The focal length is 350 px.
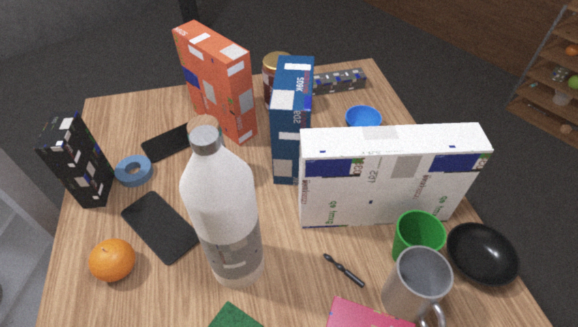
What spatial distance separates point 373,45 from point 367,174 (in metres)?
2.466

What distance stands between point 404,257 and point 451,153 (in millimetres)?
164

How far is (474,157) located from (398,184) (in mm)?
113

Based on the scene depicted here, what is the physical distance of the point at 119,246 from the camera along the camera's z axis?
55.6cm

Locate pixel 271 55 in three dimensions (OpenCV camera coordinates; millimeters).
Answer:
(-38, -237, 769)

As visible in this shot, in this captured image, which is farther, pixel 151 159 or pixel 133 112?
pixel 133 112

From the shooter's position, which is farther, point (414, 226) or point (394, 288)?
point (414, 226)

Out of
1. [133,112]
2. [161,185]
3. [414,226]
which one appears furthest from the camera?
[133,112]

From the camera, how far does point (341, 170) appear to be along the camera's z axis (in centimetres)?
51.5

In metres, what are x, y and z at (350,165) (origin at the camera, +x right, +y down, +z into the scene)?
(0.088, 0.003, 0.507)

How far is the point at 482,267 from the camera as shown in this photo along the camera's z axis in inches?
23.10

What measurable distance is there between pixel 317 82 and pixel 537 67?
1887 mm

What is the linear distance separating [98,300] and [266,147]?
418 millimetres

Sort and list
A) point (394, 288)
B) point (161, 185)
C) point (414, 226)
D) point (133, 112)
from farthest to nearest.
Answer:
point (133, 112) → point (161, 185) → point (414, 226) → point (394, 288)

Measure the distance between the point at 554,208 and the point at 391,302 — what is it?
1.731 meters

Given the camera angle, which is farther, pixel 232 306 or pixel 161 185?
pixel 161 185

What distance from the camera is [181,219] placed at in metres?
0.644

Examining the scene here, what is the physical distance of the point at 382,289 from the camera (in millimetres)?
555

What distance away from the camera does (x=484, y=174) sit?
1.916 meters

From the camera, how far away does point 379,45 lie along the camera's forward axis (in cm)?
274.6

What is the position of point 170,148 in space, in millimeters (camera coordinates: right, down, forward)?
(-257, -32, 758)

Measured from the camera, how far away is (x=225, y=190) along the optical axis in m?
0.386

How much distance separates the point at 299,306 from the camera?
1.808ft
